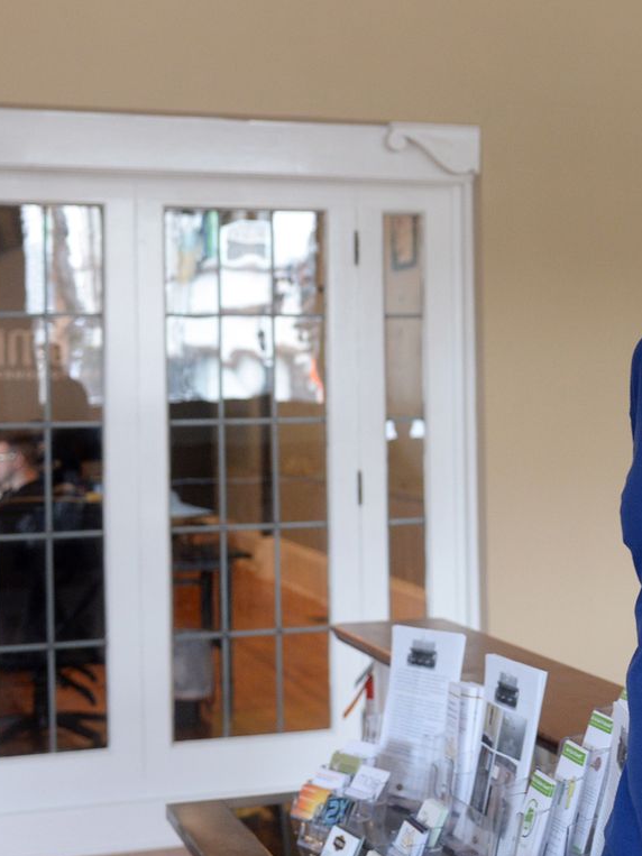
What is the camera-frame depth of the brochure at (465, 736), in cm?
228.1
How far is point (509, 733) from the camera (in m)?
2.150
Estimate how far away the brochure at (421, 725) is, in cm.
246.3
